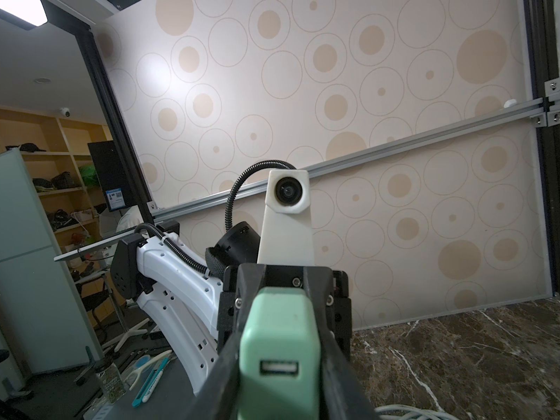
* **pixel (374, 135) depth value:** 59.5 cm
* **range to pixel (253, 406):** 7.5 cm
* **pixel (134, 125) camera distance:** 67.4 cm
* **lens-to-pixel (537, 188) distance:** 56.8 cm
